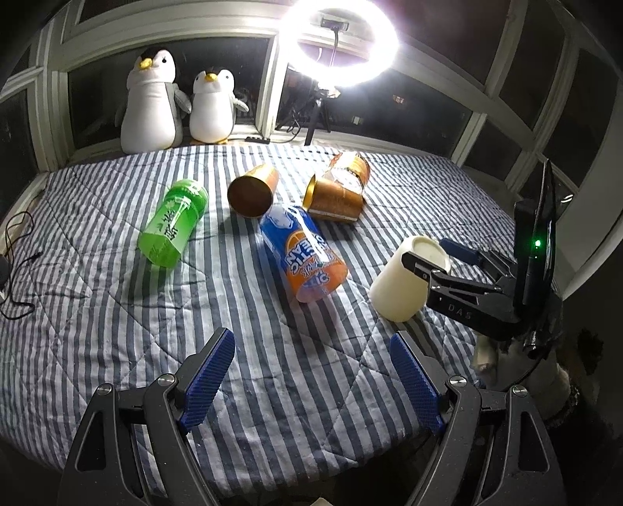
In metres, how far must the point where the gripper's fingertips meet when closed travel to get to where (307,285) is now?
0.120

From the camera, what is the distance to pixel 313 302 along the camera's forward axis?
0.292 m

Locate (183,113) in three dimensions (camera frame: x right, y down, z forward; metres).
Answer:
(-0.335, -0.398, 0.466)

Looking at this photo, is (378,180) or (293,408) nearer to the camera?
(293,408)

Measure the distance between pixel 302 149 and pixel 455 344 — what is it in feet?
1.847

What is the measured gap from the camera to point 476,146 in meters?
0.903

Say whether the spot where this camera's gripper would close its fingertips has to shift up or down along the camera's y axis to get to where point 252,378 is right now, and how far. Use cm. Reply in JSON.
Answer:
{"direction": "down", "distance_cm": 7.6}

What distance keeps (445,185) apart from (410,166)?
0.420 feet

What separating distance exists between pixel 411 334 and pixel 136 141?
0.701 metres

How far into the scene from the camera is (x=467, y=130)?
0.822 m

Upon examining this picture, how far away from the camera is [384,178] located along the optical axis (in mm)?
576

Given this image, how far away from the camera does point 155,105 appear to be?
0.377 metres

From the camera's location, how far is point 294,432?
18.8 cm

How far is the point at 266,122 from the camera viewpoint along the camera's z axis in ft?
1.998

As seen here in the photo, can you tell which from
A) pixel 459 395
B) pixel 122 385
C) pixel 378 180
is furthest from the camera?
pixel 378 180

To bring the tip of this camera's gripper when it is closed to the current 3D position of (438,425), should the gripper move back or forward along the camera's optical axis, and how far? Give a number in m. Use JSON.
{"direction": "back", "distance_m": 0.073}

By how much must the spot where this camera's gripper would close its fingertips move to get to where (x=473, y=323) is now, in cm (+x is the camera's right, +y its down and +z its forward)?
(13.0, 1.2, 2.8)

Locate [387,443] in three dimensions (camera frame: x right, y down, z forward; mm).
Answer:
(80, 189, 195)

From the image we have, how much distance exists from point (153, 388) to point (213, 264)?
245mm

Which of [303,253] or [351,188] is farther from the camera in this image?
[351,188]

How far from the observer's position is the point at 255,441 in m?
0.173

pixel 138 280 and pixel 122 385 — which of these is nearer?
pixel 122 385

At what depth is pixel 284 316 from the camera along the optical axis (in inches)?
10.62

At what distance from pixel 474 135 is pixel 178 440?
1.287 metres

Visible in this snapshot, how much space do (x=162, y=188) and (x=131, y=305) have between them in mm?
255

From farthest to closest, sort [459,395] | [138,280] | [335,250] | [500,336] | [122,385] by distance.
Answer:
1. [335,250]
2. [138,280]
3. [122,385]
4. [500,336]
5. [459,395]

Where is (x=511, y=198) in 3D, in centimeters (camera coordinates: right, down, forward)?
(140.8, -47.8, 120.8)
